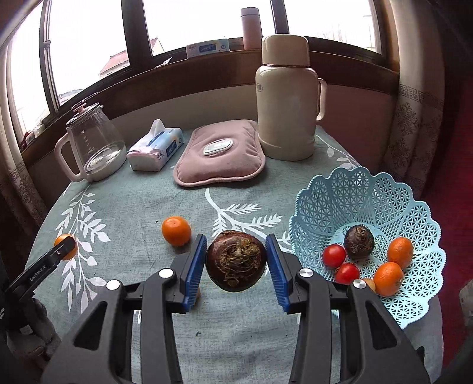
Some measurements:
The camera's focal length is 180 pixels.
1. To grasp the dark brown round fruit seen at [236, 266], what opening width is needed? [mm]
38 millimetres
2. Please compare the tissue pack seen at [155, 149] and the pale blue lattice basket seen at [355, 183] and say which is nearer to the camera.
the pale blue lattice basket
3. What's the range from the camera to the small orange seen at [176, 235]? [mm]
215 millimetres
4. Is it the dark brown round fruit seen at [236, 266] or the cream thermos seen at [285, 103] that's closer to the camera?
the dark brown round fruit
